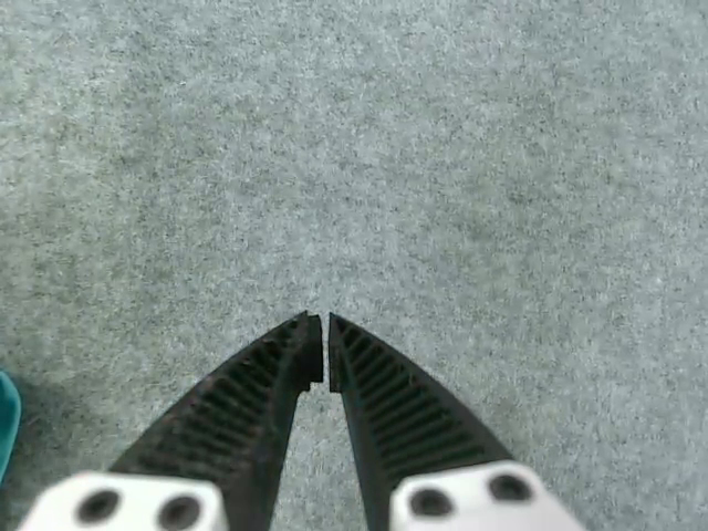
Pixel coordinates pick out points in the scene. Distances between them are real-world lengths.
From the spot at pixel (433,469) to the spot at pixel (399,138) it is 203 mm.
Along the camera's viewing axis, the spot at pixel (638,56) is 288 mm out.
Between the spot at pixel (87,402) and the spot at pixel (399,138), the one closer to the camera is the spot at pixel (87,402).
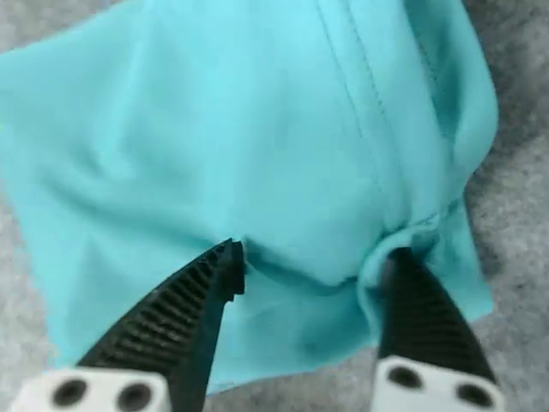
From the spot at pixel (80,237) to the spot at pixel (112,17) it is 78 mm.
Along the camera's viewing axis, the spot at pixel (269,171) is 126 mm out.
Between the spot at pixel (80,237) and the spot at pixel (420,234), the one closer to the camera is the spot at pixel (420,234).
